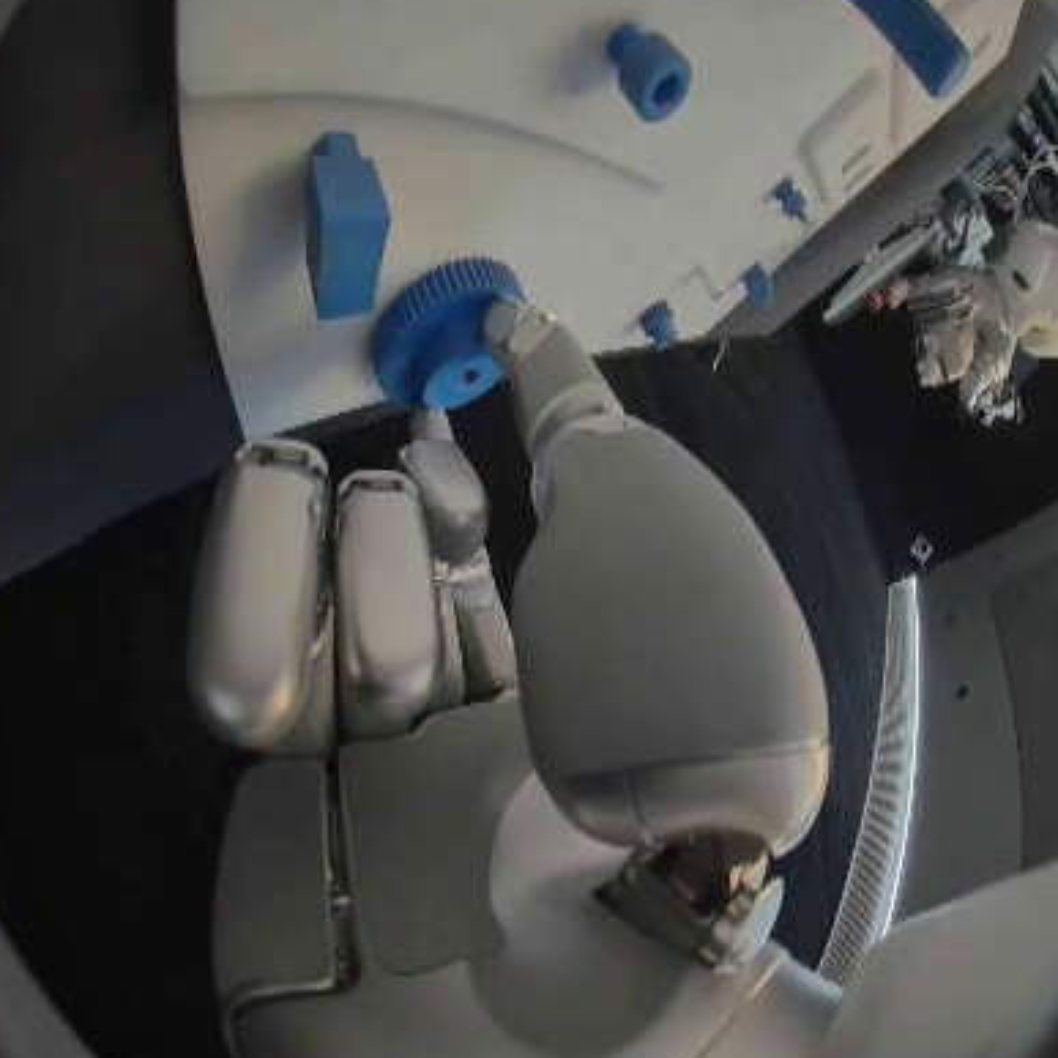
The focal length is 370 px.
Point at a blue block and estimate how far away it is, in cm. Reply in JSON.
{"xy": [345, 225], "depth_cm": 5.0}
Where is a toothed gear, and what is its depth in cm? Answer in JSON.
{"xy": [446, 332], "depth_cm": 11.1}
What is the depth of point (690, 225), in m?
0.15
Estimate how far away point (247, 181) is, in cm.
5.1
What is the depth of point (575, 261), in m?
0.14
